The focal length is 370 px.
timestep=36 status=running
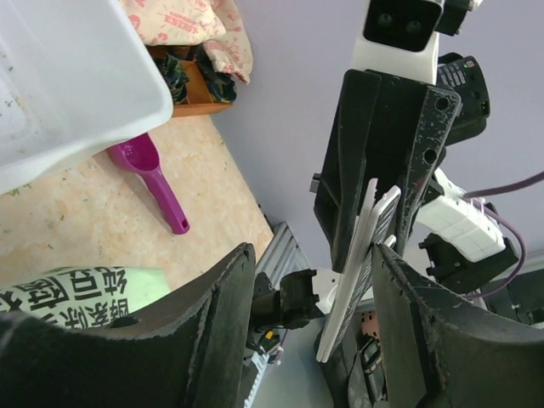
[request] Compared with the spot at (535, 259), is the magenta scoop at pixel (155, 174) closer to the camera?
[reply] Yes.
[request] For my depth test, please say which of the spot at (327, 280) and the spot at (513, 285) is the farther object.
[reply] The spot at (513, 285).
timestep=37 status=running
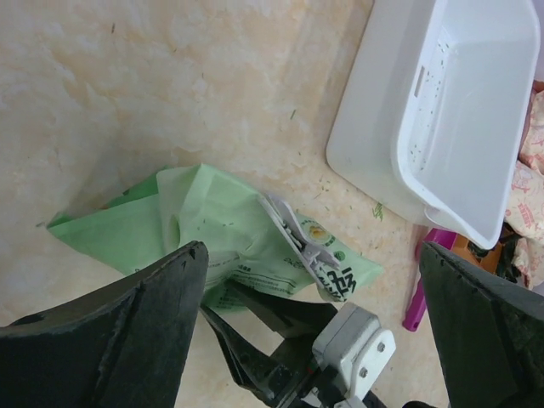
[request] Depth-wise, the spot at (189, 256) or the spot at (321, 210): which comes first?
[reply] The spot at (189, 256).
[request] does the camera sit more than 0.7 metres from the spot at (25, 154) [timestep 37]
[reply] No.
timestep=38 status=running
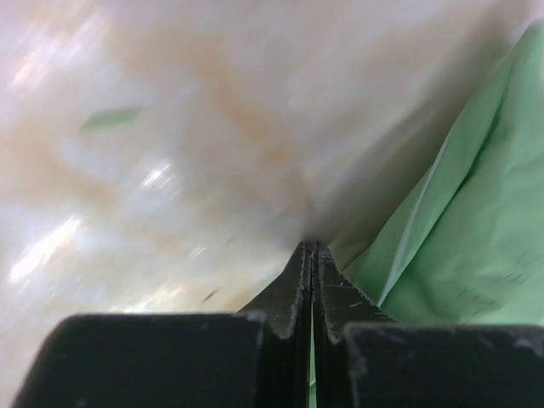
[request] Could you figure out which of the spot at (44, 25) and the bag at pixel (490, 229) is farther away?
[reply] The bag at pixel (490, 229).
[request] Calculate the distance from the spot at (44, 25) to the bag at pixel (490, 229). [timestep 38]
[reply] 0.141 metres.
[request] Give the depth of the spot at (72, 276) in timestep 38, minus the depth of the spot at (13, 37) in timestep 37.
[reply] -0.161 metres.
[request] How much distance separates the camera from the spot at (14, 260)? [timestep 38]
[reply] 0.129 metres.
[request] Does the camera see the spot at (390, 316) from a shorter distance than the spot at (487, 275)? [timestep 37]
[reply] No.
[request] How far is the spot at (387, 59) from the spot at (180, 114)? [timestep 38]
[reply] 0.059 metres.
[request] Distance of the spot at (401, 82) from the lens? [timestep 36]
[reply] 0.227 metres.
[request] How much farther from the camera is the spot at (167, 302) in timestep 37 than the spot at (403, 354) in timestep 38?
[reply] 0.082 metres.
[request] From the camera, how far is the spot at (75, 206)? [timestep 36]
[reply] 0.471 metres.
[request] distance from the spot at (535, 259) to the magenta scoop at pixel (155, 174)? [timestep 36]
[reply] 0.823 metres.
